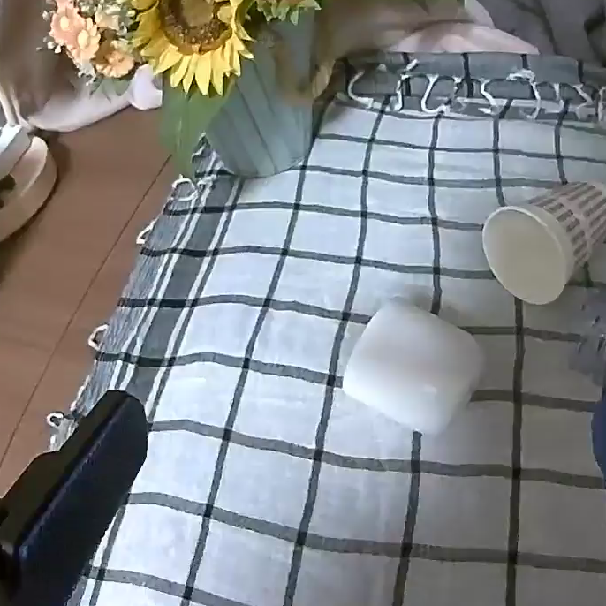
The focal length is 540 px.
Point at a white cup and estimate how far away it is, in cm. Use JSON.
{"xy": [540, 240], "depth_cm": 34.9}
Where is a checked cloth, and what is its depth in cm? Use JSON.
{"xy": [319, 591], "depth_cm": 25.4}
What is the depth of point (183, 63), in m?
0.34
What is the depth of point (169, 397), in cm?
34.7
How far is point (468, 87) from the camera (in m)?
0.55
